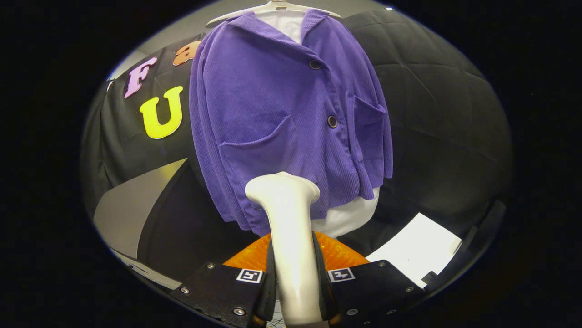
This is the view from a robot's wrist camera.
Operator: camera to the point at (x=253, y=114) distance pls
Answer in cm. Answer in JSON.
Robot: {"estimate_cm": 20.5}
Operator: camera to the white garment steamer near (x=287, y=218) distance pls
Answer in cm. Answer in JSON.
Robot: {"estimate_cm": 12.6}
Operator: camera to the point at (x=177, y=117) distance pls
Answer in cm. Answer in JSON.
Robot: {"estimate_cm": 58.7}
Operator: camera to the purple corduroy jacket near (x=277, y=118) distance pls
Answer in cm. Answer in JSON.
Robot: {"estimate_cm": 21.6}
